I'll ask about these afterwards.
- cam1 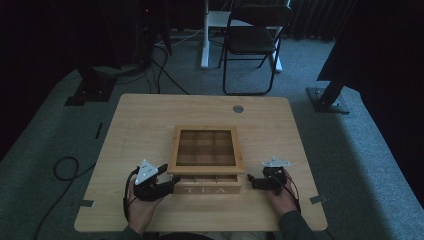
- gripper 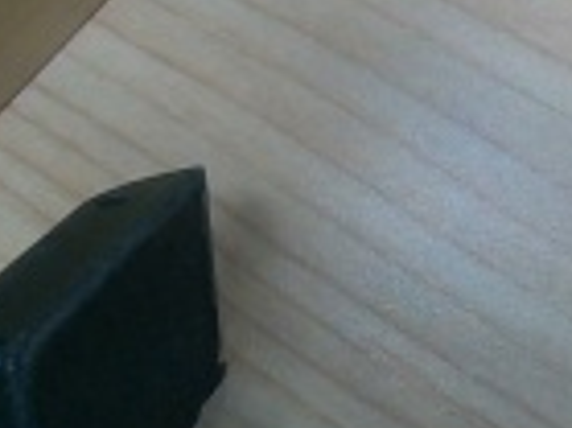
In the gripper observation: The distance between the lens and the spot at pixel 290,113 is 12.4 centimetres.
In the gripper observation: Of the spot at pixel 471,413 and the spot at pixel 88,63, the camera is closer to the spot at pixel 471,413.
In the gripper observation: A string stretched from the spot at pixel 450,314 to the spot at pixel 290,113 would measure 3.6 centimetres.
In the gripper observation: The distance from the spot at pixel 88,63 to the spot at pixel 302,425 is 6.2 centimetres.
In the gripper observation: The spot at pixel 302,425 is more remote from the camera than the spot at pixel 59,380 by 3.7 centimetres.
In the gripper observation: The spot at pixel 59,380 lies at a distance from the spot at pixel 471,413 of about 5.1 centimetres.
